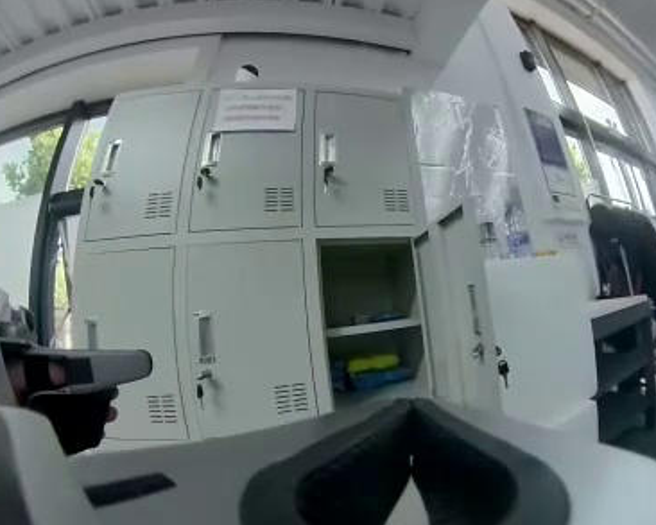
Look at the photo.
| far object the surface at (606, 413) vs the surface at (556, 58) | The surface at (556, 58) |
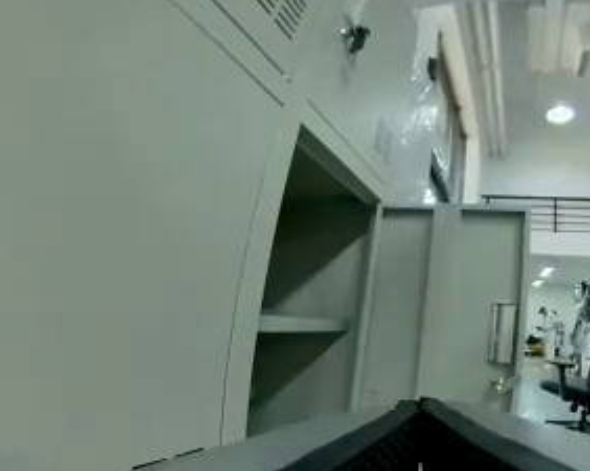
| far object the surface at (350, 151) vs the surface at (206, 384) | The surface at (350, 151) |
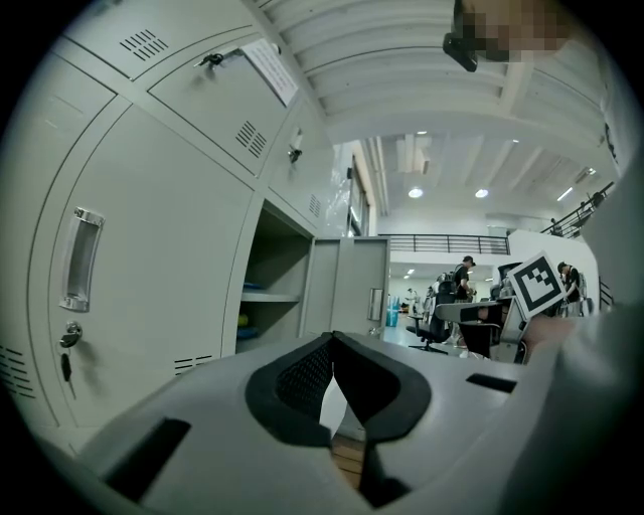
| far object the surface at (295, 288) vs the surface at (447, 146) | The surface at (447, 146) |
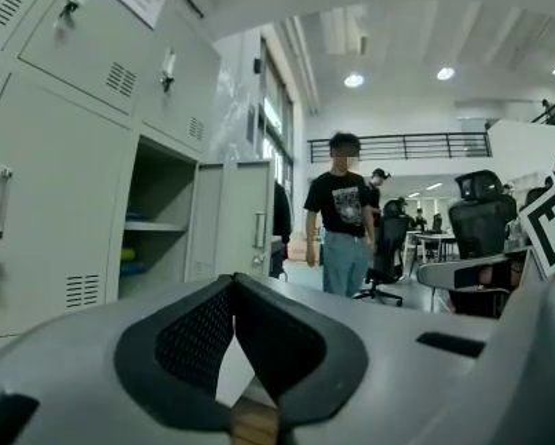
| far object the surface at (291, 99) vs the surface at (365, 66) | The surface at (291, 99) |
